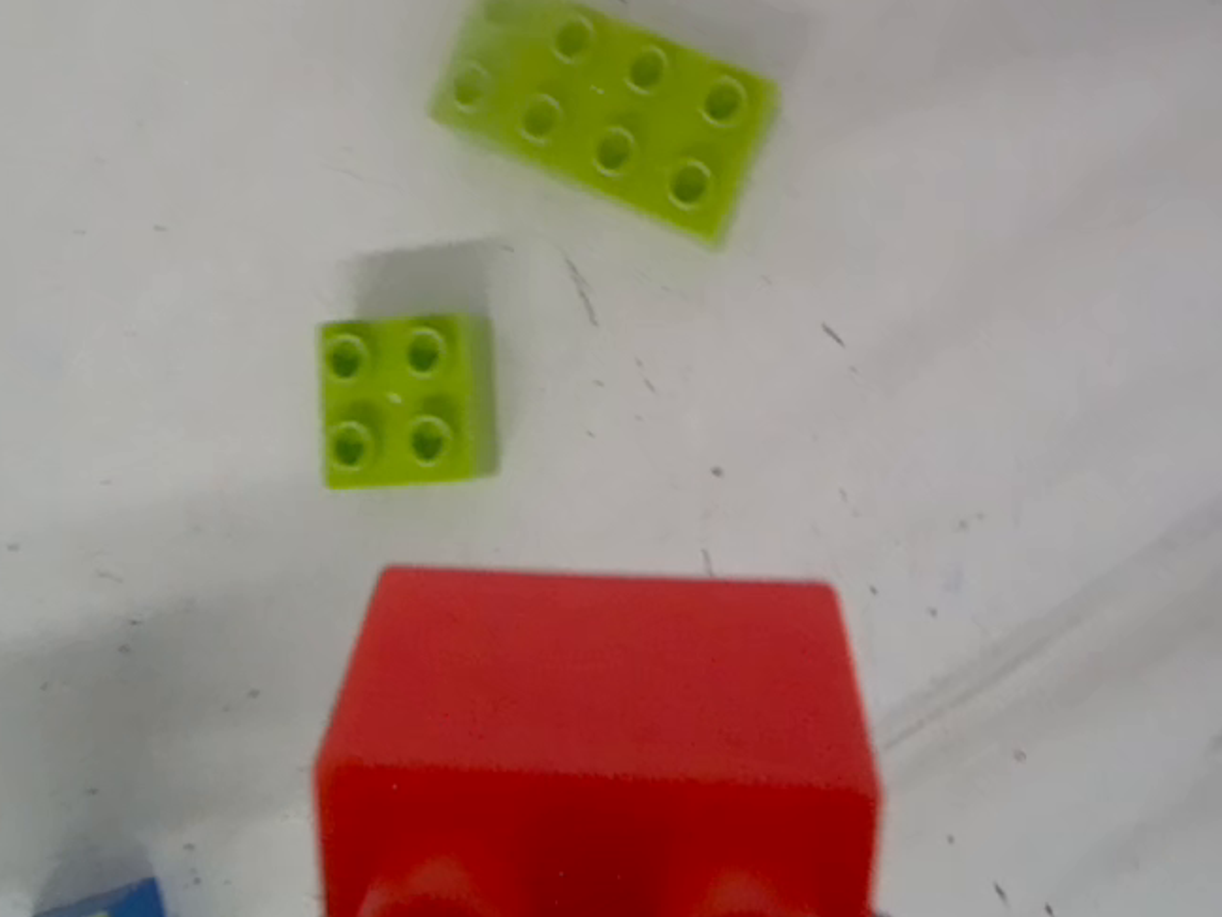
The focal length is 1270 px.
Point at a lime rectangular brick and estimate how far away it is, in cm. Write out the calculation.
Position in the image: (565, 91)
Opposite edges: (455, 44), (749, 165)
Size in pixels = √((749 - 455)² + (165 - 44)²) = 318 px
Real size ≈ 6.4 cm
Distance = focal length × real size / size in pixels = 1270 × 6.4 / 318 = 25.6 cm
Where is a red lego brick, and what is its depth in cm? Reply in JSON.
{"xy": [603, 797], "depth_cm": 7.6}
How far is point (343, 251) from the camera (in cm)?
28.0
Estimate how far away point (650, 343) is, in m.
0.264
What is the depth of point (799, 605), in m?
0.093
